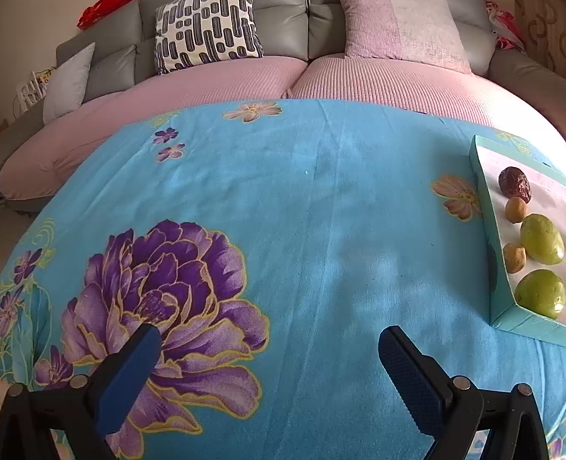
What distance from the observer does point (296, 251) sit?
7.39 inches

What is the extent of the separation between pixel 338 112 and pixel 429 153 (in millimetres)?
144

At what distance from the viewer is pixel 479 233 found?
185mm

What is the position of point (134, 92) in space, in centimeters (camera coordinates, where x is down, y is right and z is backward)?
(-44.6, -45.8, -65.2)

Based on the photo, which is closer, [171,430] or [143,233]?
[171,430]

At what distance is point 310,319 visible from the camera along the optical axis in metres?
0.15

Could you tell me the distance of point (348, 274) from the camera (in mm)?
171

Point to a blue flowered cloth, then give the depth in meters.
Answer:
[306,213], 0.216 meters

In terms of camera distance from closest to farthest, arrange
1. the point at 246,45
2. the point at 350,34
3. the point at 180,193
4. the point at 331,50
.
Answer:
the point at 180,193
the point at 350,34
the point at 246,45
the point at 331,50

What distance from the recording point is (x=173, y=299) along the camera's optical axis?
6.55 inches

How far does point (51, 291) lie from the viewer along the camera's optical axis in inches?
6.85

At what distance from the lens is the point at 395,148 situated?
0.28m

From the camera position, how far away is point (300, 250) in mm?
188

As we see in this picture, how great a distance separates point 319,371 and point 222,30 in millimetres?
929

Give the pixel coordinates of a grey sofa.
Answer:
(285, 3)

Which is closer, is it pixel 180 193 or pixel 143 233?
pixel 143 233

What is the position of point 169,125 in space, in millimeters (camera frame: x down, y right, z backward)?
(-173, -180, -373)

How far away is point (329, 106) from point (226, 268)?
298 mm

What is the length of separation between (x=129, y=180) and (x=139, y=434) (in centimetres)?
27.7
